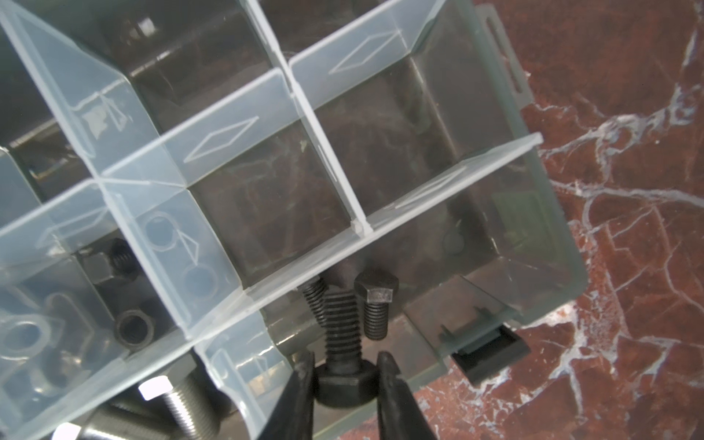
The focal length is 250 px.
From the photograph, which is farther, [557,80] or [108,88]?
[557,80]

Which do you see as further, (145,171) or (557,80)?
(557,80)

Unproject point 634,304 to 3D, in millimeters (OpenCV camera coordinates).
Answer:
(191, 50, 161)

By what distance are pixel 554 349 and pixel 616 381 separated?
5.0 centimetres

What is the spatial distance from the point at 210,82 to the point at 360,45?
0.087m

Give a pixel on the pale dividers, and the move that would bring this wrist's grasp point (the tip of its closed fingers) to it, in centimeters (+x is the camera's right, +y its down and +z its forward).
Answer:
(380, 226), offset (1.5, -4.9, -0.1)

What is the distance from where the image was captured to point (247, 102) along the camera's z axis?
0.297ft

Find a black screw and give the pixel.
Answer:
(343, 343)

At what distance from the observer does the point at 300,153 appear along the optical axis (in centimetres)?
14.1

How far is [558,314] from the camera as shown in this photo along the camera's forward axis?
0.159m

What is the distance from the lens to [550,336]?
0.160 meters

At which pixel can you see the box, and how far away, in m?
(548, 228), 0.110 m

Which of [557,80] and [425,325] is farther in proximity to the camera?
[557,80]

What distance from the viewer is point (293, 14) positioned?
135mm

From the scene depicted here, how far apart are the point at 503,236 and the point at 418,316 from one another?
2.59 inches

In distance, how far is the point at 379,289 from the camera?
127mm

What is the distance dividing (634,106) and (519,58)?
7.8 centimetres

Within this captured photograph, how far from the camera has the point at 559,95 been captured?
0.489 ft

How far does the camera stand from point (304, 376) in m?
0.078

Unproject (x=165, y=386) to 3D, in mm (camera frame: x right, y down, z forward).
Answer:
(-87, 76, 122)
